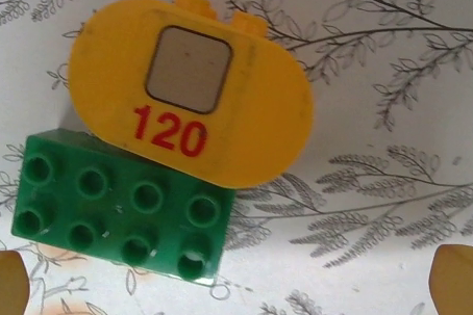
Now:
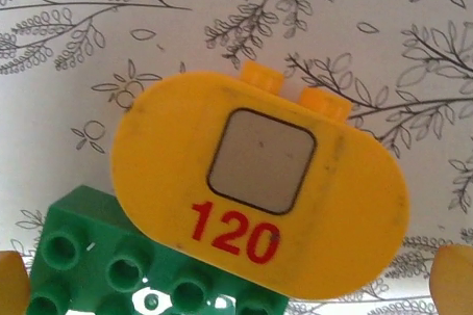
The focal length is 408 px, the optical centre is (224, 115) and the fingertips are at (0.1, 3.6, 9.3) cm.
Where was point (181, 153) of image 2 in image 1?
[123, 66]
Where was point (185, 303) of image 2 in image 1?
[144, 204]
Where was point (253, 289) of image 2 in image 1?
[198, 190]
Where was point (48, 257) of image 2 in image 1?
[28, 177]
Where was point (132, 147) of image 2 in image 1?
[85, 63]
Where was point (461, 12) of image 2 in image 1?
out of view
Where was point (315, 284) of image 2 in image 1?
[238, 172]
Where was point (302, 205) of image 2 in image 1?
[223, 104]
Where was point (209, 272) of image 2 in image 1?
[163, 177]
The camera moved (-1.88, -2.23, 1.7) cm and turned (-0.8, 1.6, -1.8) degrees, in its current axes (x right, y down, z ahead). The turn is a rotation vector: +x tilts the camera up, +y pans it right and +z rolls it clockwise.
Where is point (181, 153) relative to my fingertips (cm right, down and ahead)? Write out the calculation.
In image 1: (123, 66)
Lens distortion: small
With the camera's turn undone = (123, 66) rotated by (0.8, -1.6, 1.8) degrees = (112, 56)
Parallax in y = 56 − 153 = -97 px
Pixels from centre = 56 − 115 = -59 px
Depth = (focal length × move down − pixels from centre × move ahead) ÷ parallax = (408 × (-2.23) − (-59) × 1.7) ÷ (-97) = (-909.84 − (-100.3)) ÷ (-97) = -809.54 ÷ (-97) = 8.3 cm
Right of the camera = (x − centre x) × depth ÷ focal length = (181 − 224) × 8.3 ÷ 408 = -0.9 cm
Down from the camera = (y − centre y) × depth ÷ focal length = (153 − 115) × 8.3 ÷ 408 = 0.8 cm
Offset = (right, down, depth) − fingertips = (-0.9, 0.8, 8.3) − (0.1, 3.6, 9.3) = (-1.0, -2.8, -1.0) cm
Between the fingers? no
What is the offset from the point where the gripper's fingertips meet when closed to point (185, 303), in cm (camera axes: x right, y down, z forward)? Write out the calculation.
In image 1: (144, 204)
Lens distortion: small
With the camera's turn undone = (144, 204) rotated by (0.8, -1.6, 1.8) degrees = (130, 196)
Parallax in y = 196 − 303 = -107 px
Pixels from centre = 196 − 115 = 81 px
Depth = (focal length × move down − pixels from centre × move ahead) ÷ parallax = (408 × (-2.23) − 81 × 1.7) ÷ (-107) = (-909.84 − 137.7) ÷ (-107) = -1047.54 ÷ (-107) = 9.8 cm
Right of the camera = (x − centre x) × depth ÷ focal length = (185 − 224) × 9.8 ÷ 408 = -0.9 cm
Down from the camera = (y − centre y) × depth ÷ focal length = (303 − 115) × 9.8 ÷ 408 = 4.5 cm
Offset = (right, down, depth) − fingertips = (-0.9, 4.5, 9.8) − (0.1, 3.6, 9.3) = (-1.0, 0.9, 0.5) cm
Between the fingers? maybe
